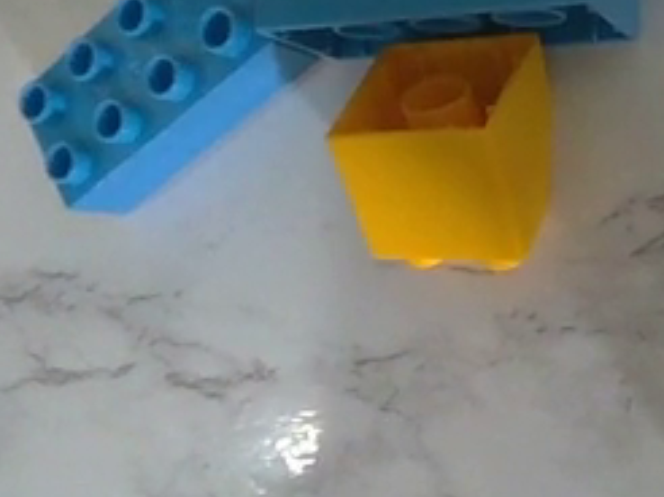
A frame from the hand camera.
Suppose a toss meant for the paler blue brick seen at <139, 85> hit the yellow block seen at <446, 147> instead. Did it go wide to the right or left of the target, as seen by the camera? right
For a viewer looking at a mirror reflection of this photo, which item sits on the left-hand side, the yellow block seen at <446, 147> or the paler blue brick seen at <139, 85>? the yellow block
